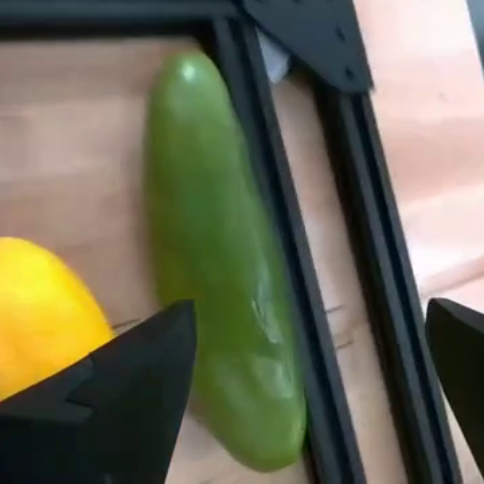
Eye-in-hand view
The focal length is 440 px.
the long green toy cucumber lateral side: left
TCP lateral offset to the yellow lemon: 3.5 in to the left
